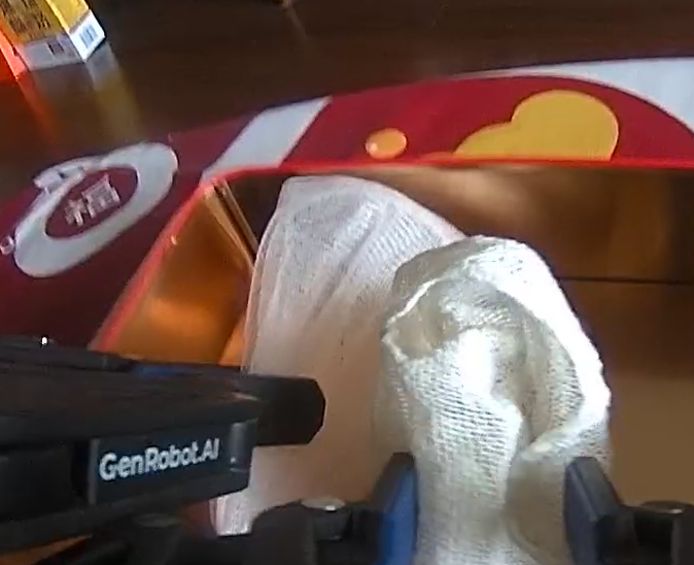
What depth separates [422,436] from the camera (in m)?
0.134

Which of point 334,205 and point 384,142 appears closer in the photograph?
point 334,205

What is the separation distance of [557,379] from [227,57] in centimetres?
161.2

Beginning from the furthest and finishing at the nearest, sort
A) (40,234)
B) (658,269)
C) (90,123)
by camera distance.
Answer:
(90,123) → (40,234) → (658,269)

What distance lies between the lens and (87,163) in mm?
442

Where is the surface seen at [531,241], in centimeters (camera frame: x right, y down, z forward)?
(5.9, -1.3, 24.0)

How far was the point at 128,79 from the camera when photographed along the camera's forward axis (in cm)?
173.2

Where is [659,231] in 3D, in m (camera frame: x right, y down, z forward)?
(0.093, -0.016, 0.216)

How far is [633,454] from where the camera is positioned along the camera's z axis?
0.206 meters

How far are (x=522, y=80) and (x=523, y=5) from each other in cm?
115.2

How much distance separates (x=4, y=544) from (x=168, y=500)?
3.3cm

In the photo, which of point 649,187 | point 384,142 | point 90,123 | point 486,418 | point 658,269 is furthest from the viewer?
point 90,123

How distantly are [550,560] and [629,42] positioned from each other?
1.267m

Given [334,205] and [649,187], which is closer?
[649,187]

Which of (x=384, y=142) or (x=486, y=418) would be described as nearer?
(x=486, y=418)

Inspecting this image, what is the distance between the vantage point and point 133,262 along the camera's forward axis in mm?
354

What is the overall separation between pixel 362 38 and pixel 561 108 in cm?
122.6

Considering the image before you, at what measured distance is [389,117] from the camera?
369 millimetres

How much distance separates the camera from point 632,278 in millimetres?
236

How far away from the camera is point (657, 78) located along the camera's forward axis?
33.0 centimetres

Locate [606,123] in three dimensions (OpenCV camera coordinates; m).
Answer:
(0.112, -0.070, 0.317)

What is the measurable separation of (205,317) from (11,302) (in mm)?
164

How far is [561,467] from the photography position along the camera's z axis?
0.420ft
